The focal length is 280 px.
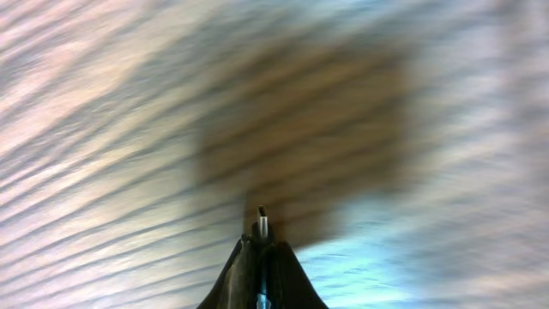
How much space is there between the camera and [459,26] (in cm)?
7.1

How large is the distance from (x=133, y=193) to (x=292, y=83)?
0.232 ft

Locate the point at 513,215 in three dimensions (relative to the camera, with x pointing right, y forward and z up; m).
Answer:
(0.073, 0.084, -0.019)

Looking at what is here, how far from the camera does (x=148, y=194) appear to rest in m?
0.102

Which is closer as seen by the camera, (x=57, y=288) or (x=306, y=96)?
(x=306, y=96)

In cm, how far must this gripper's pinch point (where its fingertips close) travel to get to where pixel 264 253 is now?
1.3

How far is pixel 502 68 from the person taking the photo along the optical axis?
0.239 feet

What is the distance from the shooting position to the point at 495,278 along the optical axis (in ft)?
0.298

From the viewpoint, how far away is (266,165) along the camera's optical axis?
0.091 m

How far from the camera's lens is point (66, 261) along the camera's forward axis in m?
0.119

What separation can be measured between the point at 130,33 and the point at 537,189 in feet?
0.427

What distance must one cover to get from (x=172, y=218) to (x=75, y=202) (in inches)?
1.61

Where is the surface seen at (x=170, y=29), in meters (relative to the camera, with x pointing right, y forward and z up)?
(-0.031, 0.083, 0.037)

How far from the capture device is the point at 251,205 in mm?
97

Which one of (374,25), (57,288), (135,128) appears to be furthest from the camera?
(57,288)

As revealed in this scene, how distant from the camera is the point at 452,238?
0.089 metres

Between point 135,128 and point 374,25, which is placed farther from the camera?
point 135,128

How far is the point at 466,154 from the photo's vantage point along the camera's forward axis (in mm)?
81

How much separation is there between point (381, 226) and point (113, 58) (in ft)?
0.336

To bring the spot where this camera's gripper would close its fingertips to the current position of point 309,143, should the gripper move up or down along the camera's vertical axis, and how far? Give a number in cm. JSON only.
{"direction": "up", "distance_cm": 3.8}

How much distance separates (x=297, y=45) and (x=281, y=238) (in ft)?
0.210

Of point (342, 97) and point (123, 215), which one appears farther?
point (123, 215)

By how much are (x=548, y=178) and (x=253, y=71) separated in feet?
0.297

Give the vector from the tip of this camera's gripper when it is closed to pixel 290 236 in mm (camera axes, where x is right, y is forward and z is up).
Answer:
(7, 3, 6)

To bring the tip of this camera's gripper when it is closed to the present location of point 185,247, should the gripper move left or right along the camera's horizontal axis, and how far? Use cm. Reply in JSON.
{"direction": "left", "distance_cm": 3.3}

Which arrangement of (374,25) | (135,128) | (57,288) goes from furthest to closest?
(57,288) > (135,128) > (374,25)

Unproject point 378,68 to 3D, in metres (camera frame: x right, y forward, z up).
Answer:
(0.030, 0.077, 0.024)
